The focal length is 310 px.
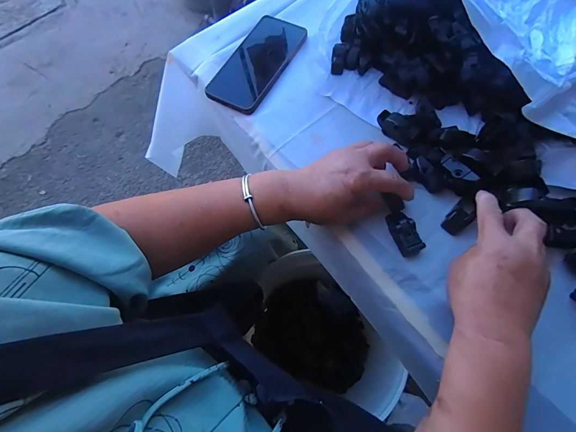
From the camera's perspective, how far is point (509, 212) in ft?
1.086

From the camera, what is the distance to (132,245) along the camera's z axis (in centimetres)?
27.8

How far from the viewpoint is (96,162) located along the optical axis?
41.63 inches

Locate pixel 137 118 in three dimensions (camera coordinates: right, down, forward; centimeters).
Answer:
(-53.7, -35.0, 110.6)

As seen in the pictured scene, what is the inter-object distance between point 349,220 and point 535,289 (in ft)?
0.551

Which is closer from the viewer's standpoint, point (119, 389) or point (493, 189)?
point (119, 389)

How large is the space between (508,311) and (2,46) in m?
1.847

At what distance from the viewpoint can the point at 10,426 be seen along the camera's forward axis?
6.31 inches

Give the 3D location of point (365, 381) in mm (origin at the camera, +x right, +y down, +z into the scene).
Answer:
(157, 338, 649)

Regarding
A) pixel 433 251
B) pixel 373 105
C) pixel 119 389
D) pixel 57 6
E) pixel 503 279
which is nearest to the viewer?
pixel 119 389

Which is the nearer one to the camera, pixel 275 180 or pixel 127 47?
pixel 275 180

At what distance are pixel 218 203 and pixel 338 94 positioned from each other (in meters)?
0.235

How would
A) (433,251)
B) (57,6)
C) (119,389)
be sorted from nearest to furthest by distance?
(119,389)
(433,251)
(57,6)

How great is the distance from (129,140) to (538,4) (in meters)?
1.098

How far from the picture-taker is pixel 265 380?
0.976 feet

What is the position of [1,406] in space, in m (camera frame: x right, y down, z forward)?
(-0.144, 0.096, 0.156)

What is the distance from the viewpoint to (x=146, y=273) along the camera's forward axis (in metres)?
0.286

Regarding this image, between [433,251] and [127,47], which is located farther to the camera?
[127,47]

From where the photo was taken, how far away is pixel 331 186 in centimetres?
31.2

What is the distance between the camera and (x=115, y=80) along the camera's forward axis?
1177 mm

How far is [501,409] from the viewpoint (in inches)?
9.53

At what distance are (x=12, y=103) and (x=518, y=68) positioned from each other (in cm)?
154.1

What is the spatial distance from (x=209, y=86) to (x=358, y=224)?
0.904ft
